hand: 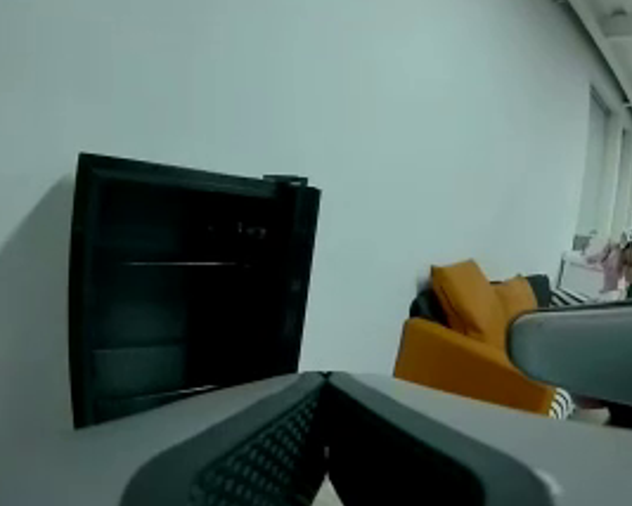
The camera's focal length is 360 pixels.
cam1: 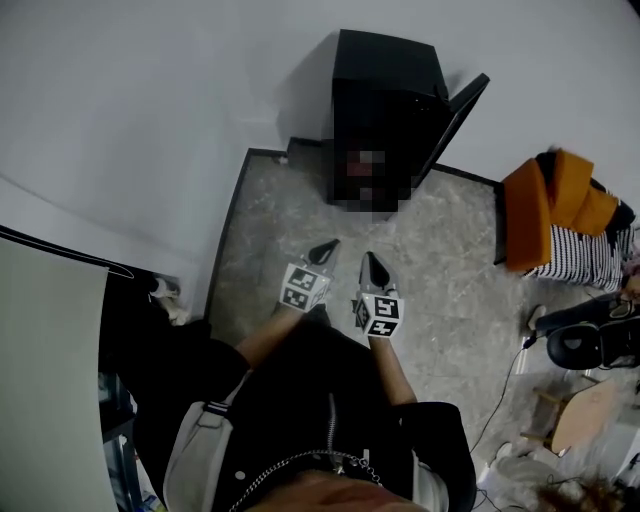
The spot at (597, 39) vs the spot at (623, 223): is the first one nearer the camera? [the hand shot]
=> yep
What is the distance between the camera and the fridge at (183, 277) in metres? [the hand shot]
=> ~0.87 meters
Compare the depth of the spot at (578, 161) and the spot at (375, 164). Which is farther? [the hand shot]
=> the spot at (578, 161)
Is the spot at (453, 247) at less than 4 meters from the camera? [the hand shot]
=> yep
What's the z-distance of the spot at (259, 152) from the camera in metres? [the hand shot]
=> ~1.00 meters
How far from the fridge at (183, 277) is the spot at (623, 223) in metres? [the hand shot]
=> ~5.72 meters
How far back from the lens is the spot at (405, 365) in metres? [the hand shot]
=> ~1.54 meters
